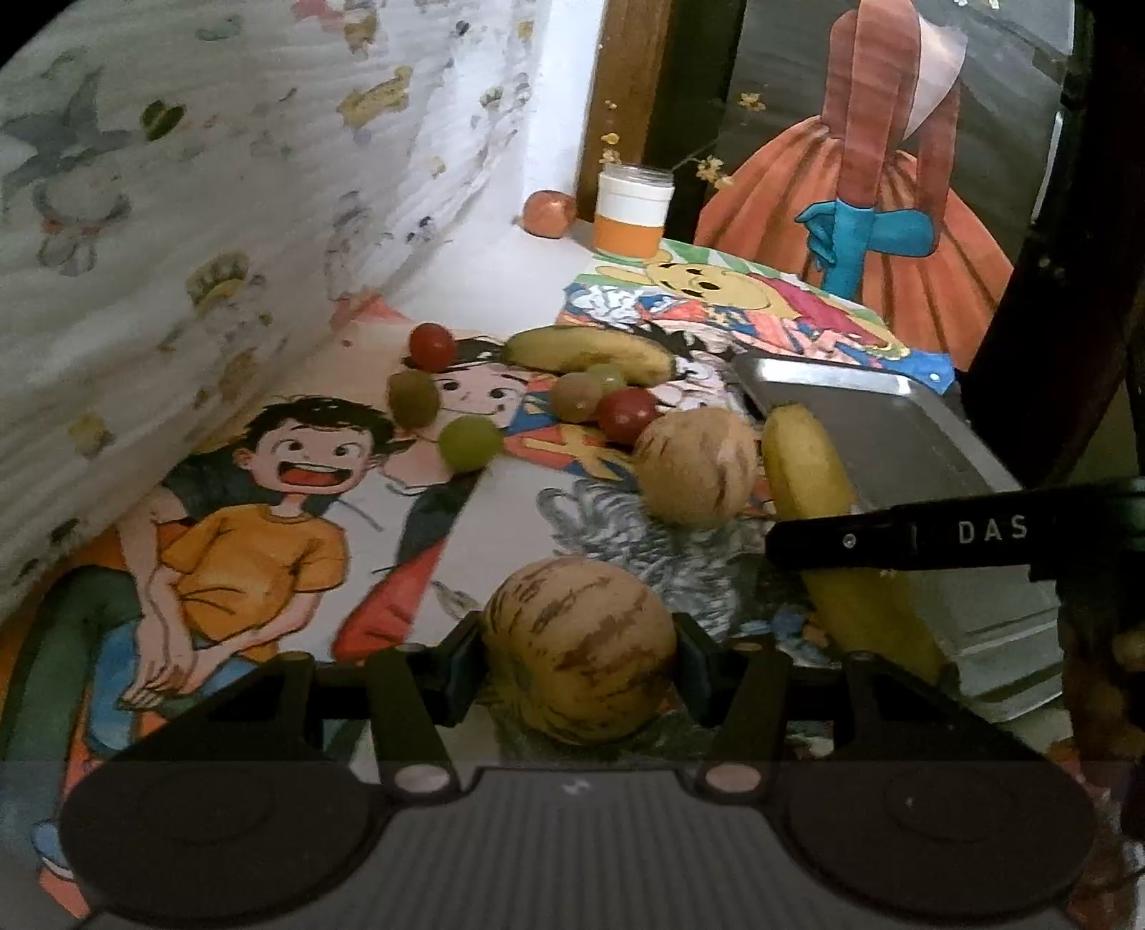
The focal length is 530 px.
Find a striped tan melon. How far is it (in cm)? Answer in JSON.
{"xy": [573, 687], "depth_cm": 11.4}
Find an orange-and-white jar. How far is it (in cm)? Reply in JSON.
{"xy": [635, 212], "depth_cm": 52.3}
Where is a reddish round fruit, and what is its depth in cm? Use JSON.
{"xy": [549, 213], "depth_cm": 56.0}
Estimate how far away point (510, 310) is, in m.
0.40
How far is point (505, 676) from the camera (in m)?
0.13
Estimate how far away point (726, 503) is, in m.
0.21
